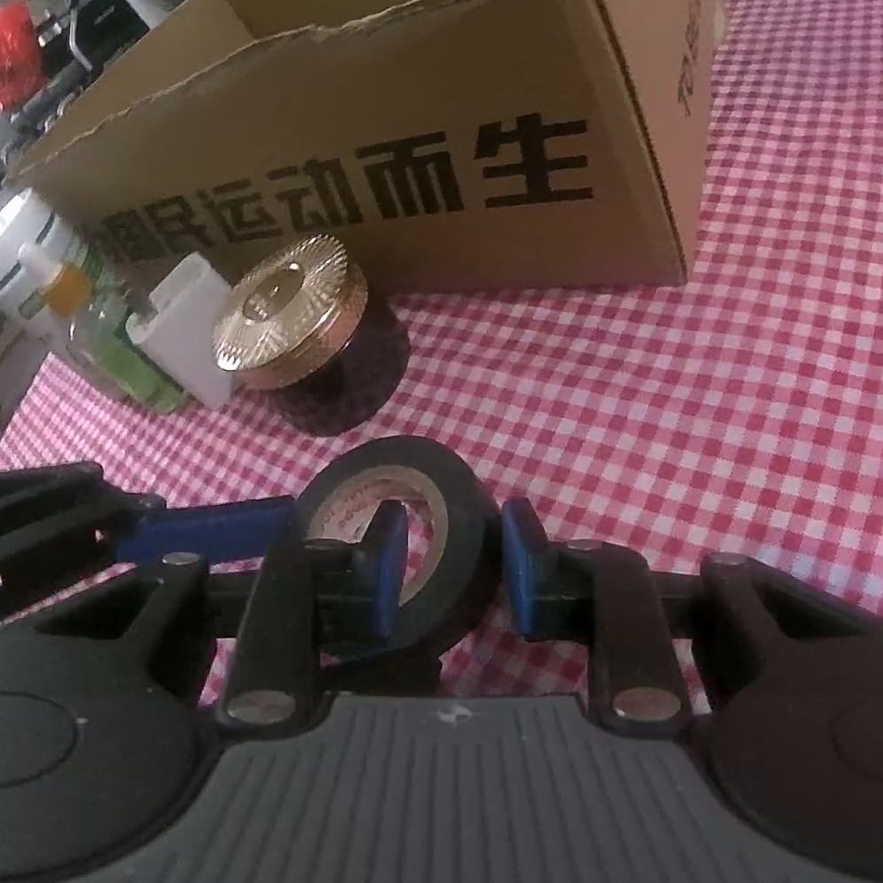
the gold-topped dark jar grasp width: 49 millimeters.
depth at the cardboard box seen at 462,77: 152 millimeters.
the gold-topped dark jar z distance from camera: 192 millimeters.
